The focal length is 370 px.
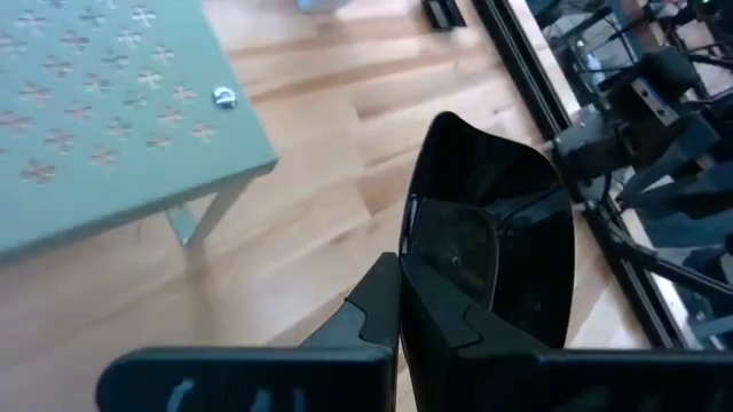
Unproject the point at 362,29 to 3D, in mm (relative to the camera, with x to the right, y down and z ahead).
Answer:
(-8, -207, 425)

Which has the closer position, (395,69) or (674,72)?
(674,72)

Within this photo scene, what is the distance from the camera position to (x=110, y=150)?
115 millimetres

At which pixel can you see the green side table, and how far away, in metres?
(104, 127), 0.116 metres

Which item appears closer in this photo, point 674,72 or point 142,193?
point 142,193

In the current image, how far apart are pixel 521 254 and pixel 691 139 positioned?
223 mm

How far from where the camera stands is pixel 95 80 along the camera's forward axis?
11.8cm

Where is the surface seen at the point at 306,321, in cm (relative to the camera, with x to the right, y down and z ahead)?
(-4.9, 8.8, 29.2)

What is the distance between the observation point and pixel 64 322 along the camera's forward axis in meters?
0.212

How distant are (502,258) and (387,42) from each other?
0.365 m

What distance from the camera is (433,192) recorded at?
0.480 ft

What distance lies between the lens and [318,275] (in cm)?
30.9

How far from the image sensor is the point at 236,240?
280 mm

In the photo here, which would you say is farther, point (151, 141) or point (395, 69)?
point (395, 69)

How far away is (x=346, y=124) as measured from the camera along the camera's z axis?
0.371 metres

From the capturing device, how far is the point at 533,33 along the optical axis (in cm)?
66.6

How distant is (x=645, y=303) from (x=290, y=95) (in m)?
0.616

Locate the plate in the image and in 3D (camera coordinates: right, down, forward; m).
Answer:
[493, 245], at (0.051, 0.015, 0.153)

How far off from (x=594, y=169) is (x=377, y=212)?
386 mm
